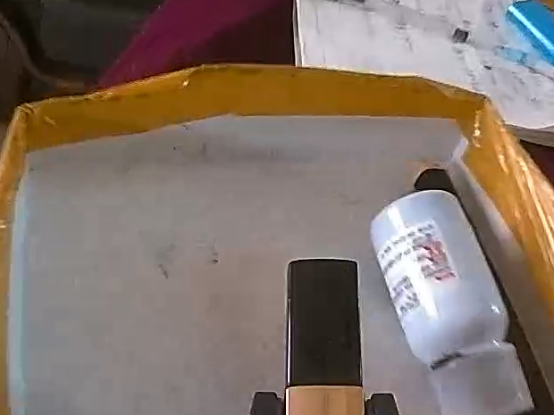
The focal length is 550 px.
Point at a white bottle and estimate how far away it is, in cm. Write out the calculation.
Location: (443, 288)
Endpoints: (404, 328), (499, 291)
Apparent size = √((499 − 404)² + (328 − 291)²) = 102 px
Real size ≈ 3.3 cm
Depth = focal length × real size / apparent size = 550 × 3.3 / 102 = 17.8 cm
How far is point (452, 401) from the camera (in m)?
0.159
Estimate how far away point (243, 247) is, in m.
0.189
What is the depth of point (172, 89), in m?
0.173
